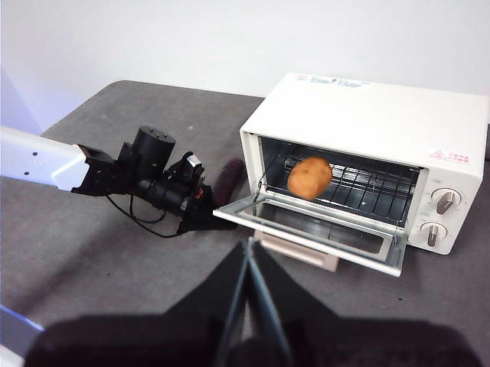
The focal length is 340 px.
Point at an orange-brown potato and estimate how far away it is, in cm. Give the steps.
Location: (309, 177)
Edges: (296, 196), (323, 159)
Apparent span = sqrt((323 - 296)**2 + (196 - 159)**2) = 46 px
Physical span ~ 8.0 cm
Depth = focal length * physical span / apparent span = 340 * 8.0 / 46 = 59.1 cm
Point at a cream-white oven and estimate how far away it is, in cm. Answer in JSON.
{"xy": [368, 107], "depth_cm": 58.6}
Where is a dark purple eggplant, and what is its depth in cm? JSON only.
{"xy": [228, 177], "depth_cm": 74.5}
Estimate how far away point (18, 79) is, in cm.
142.2
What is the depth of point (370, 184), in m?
0.683
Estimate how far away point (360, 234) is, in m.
0.644
